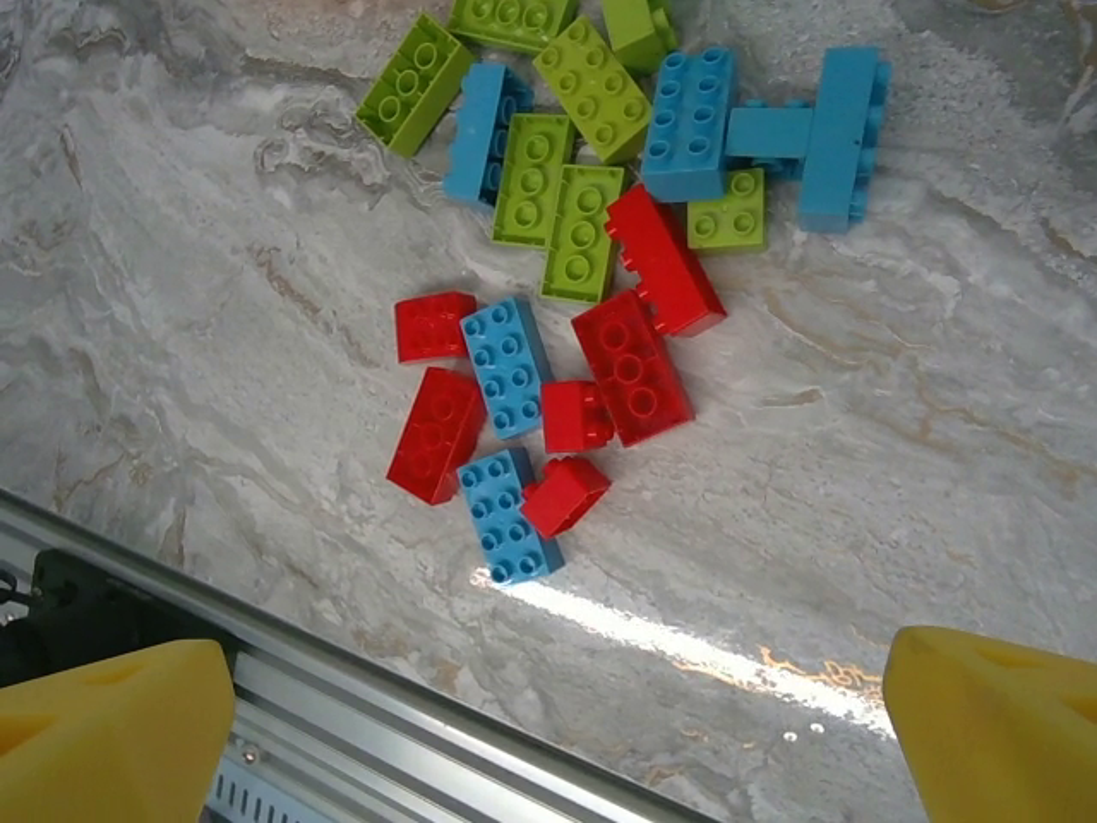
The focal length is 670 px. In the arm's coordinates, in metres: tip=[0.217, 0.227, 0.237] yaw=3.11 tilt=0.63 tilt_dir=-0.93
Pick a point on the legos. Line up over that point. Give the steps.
Legos: at (626, 360)
Where the gripper would land: (765, 505)
Error right in the picture ≈ -0.055 m
Error up in the picture ≈ 0.065 m
Picture right, in the arm's axes = (cos(yaw), sin(yaw)) = (cos(3.11), sin(3.11)) = (-1.000, 0.032)
Picture up, in the arm's axes = (-sin(yaw), cos(yaw)) = (-0.032, -1.000)
Move = error right × picture right + error up × picture up = -0.055 × (-1.000, 0.032) + 0.065 × (-0.032, -1.000) = (0.053, -0.067) m
Goal = tip + move = (0.217, 0.227) + (0.053, -0.067) = (0.270, 0.160) m
Length of the move = √(0.053² + (-0.067)²) = 0.085 m
Lined up before the move (within 0.02 m)? 0.085 ≥ 0.02, so no
